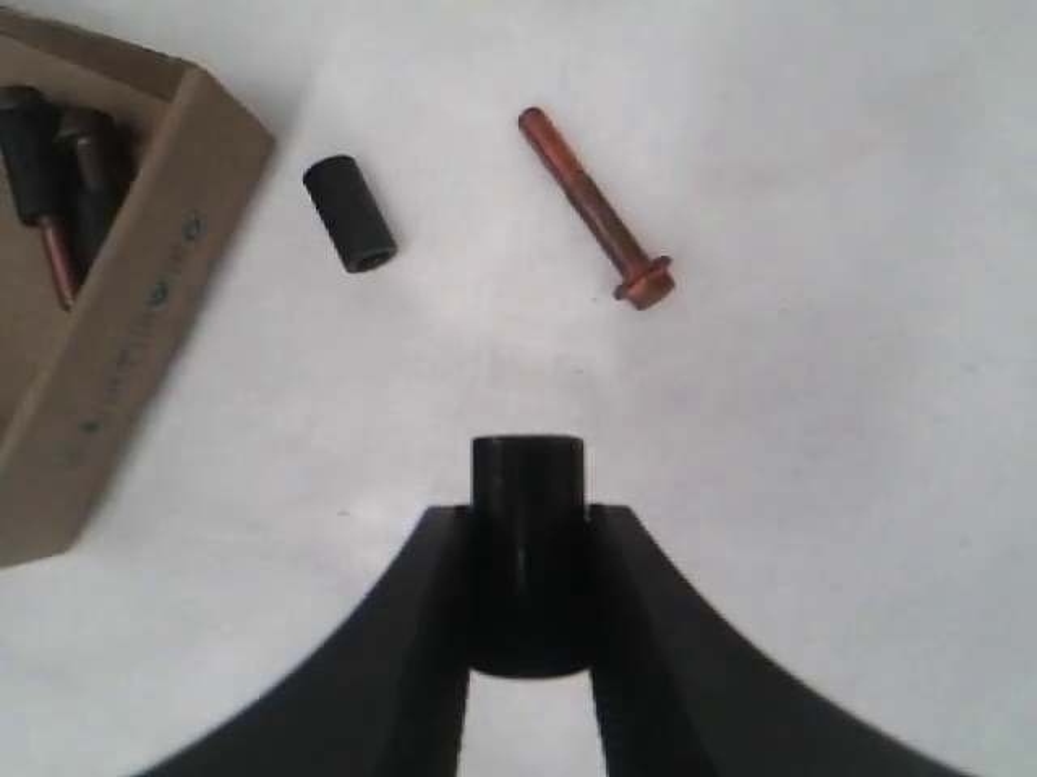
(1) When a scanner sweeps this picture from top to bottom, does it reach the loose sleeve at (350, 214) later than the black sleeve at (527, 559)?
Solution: No.
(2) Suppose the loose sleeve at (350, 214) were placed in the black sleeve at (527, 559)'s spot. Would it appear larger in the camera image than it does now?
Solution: Yes.
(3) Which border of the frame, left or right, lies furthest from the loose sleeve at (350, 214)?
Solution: Right.
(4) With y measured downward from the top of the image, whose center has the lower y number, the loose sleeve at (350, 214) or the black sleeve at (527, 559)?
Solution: The loose sleeve.
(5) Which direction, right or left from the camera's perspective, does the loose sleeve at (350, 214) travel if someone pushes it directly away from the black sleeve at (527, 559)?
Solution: Left.
